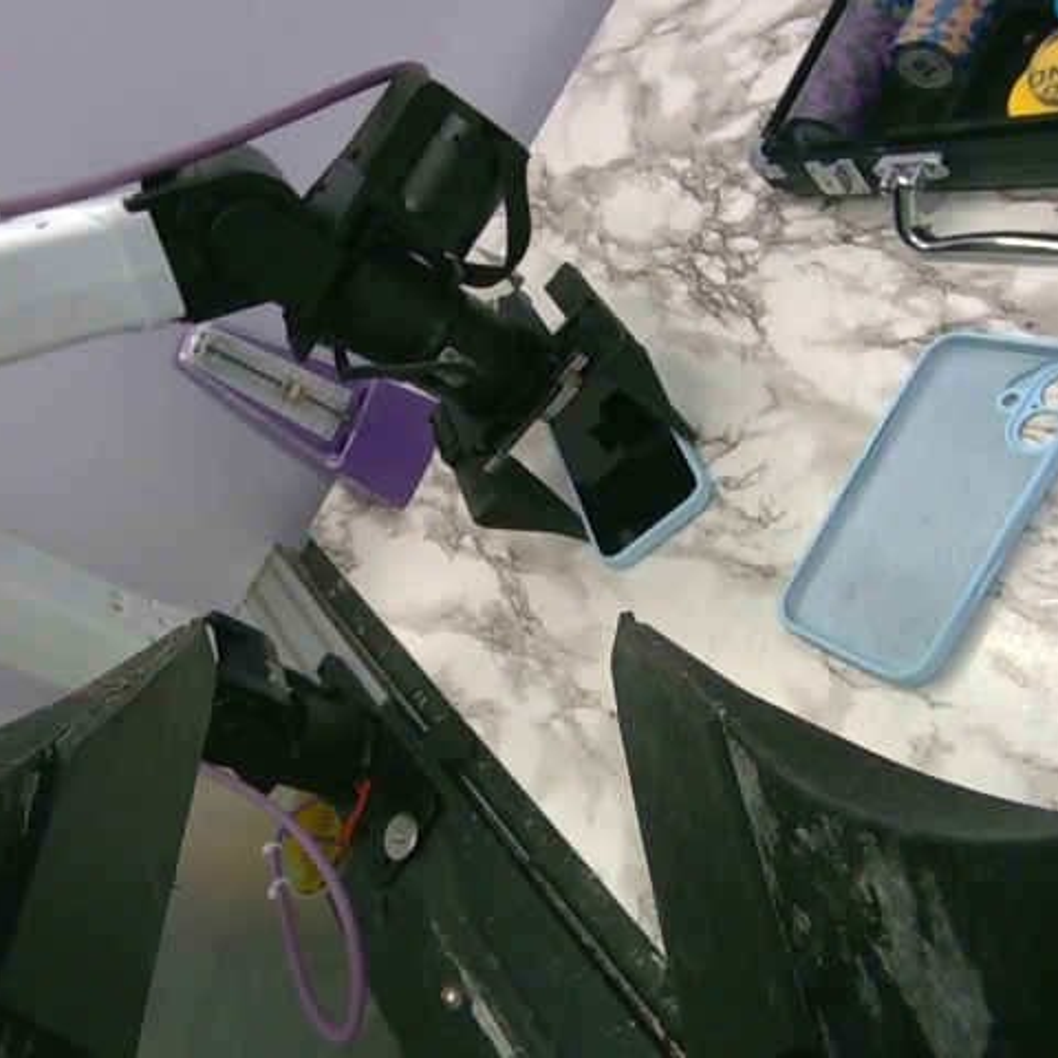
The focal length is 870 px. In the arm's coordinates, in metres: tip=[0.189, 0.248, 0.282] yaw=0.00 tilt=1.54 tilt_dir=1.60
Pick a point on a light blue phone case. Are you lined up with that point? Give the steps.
Light blue phone case: pixel (657, 534)
Going straight down, the gripper lands at: (998, 908)
Gap right in the picture ~ -0.095 m
Gap up in the picture ~ 0.210 m
Picture right, in the arm's axes = (cos(yaw), sin(yaw)) = (cos(0.00), sin(0.00)) = (1.000, 0.000)
Picture up, in the arm's axes = (-sin(yaw), cos(yaw)) = (0.000, 1.000)
Move = gap right * picture right + gap up * picture up = -0.095 * (1.000, 0.000) + 0.210 * (0.000, 1.000) = (-0.095, 0.210) m
Target = tip + move = (0.189, 0.248) + (-0.095, 0.210) = (0.094, 0.458) m
Length of the move = sqrt((-0.095)**2 + 0.210**2) = 0.230 m
Lined up (within 0.02 m)? 0.230 >= 0.02, so no
